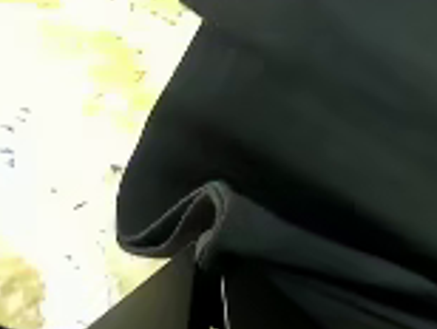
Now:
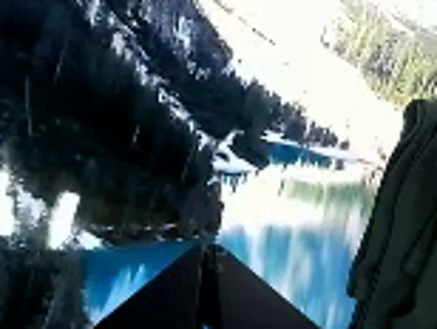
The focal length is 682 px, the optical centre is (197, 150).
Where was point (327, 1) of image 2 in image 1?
out of view
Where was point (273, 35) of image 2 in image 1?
out of view
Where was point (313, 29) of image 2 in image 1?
out of view
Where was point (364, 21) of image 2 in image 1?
out of view
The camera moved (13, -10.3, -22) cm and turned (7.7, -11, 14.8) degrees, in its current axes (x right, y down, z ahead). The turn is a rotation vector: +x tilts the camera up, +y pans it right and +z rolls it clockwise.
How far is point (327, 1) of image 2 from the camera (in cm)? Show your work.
Same point in image 1: out of view, so can't triangulate
Depth ≈ 45.8 cm
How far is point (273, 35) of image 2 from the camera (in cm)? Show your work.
Same point in image 1: out of view, so can't triangulate
Depth ≈ 44.5 cm
